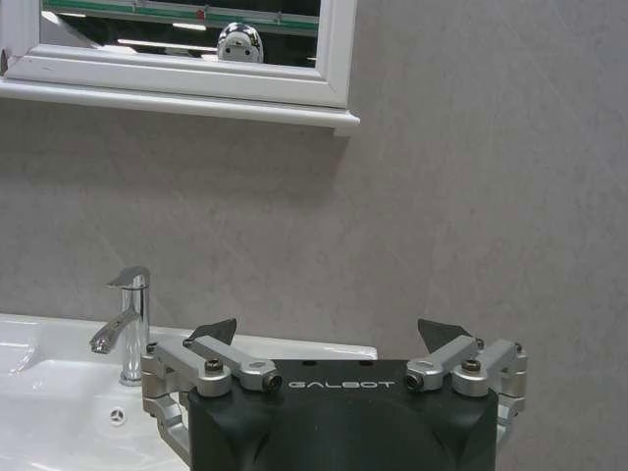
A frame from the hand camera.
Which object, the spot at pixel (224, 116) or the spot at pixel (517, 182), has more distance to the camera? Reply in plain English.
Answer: Probably the spot at pixel (517, 182).
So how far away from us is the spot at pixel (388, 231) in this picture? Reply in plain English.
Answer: The camera is 66.6 cm from the spot at pixel (388, 231).
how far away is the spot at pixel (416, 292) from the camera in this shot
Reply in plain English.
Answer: Roughly 68.1 cm.
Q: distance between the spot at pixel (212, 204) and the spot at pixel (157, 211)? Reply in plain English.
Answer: Somewhere around 9.8 cm.
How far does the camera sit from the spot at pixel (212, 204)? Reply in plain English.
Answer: Roughly 66.3 cm from the viewpoint.
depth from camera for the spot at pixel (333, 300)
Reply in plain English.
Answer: The depth is 68.5 cm.
